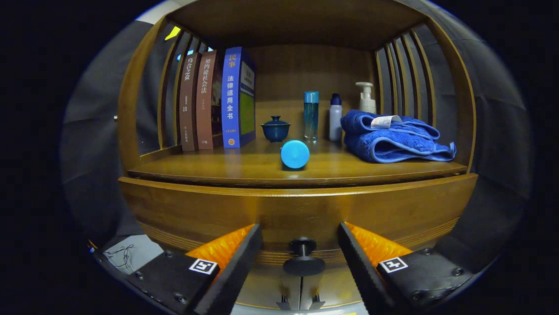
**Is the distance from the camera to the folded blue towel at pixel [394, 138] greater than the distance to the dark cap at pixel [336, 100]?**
no

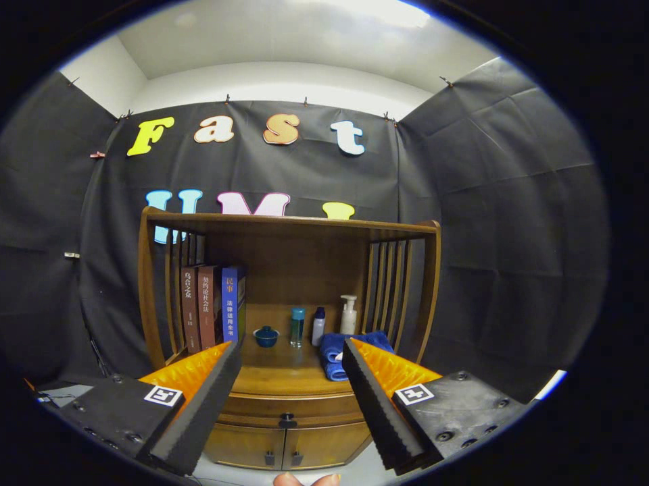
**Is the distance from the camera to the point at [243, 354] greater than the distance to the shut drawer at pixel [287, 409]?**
yes

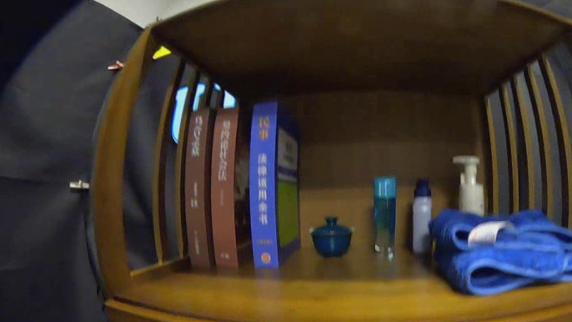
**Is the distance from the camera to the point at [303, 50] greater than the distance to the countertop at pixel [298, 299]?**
yes

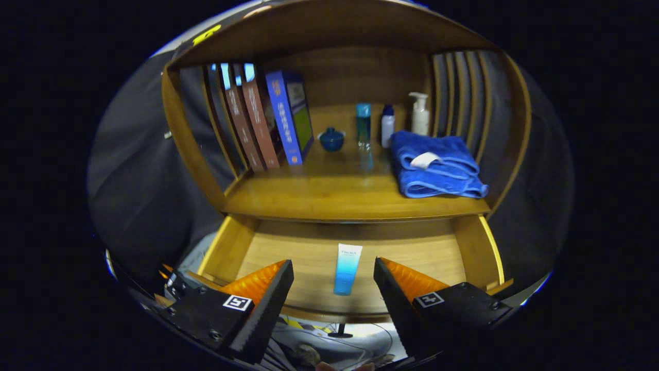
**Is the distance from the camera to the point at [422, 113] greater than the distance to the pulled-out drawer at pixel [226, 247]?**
yes

